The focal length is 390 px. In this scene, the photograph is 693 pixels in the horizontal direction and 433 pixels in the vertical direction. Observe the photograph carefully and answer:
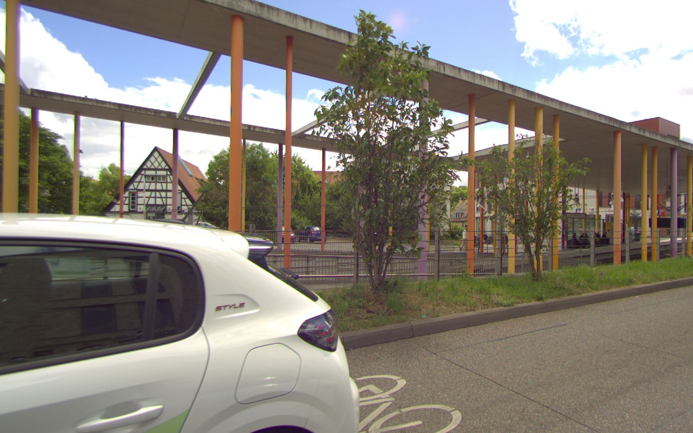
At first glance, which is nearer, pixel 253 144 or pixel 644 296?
pixel 644 296

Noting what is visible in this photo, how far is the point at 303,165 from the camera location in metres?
54.8

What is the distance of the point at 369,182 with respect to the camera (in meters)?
5.62

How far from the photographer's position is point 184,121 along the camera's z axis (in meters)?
19.6

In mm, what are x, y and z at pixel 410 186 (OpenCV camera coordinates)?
(981, -449, 5966)

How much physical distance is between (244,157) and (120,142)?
10597 mm

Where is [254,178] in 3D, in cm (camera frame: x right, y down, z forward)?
(-661, -260, 2802)

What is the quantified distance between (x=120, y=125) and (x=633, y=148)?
2782 centimetres

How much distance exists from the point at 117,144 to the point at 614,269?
68.2 ft

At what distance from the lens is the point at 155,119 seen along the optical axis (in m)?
19.3

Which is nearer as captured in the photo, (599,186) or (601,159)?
(601,159)

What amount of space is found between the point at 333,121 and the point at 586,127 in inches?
657

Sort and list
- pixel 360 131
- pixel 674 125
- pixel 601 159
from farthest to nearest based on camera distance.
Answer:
pixel 674 125 → pixel 601 159 → pixel 360 131

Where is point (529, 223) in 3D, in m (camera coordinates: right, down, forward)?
(3.83, 0.15, 8.12)

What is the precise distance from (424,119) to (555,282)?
4305mm

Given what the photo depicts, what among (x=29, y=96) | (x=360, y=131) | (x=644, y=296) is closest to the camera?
(x=360, y=131)

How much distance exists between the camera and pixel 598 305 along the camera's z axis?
21.6 ft

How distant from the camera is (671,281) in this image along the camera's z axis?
896 cm

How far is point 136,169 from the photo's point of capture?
5467 cm

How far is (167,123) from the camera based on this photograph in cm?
2026

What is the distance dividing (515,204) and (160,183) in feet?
182

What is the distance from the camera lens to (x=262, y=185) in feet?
93.6
